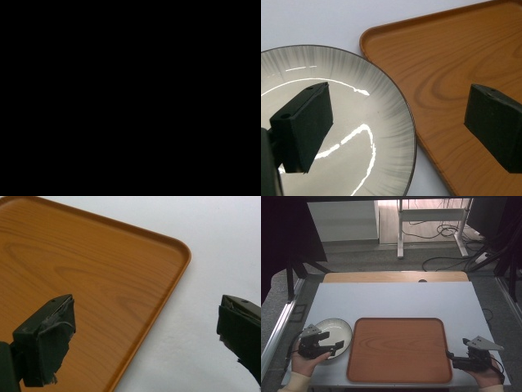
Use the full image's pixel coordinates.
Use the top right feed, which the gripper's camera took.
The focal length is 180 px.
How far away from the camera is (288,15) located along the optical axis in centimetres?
23.6

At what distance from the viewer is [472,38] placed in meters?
0.29

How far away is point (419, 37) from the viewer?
0.26 meters

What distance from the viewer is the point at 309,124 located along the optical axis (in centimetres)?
8.0

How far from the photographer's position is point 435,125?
0.649 ft

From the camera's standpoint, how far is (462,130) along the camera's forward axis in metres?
0.20

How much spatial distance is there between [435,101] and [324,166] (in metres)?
0.14

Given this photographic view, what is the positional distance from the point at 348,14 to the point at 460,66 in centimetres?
17.7

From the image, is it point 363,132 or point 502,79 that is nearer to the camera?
point 363,132

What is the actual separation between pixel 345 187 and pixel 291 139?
0.10 meters

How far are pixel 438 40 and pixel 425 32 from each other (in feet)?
0.08

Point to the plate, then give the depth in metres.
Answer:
(261,78), 0.169 metres

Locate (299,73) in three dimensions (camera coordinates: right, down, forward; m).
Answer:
(-0.096, -0.025, 0.185)

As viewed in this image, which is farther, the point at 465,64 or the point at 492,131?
the point at 465,64

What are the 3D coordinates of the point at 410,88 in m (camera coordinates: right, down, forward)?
(0.023, -0.011, 0.215)

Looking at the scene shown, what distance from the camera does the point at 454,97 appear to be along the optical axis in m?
0.22

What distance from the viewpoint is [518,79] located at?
0.865 feet

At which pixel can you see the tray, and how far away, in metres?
(478, 48), 0.279 metres

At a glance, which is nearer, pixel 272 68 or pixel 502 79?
pixel 272 68
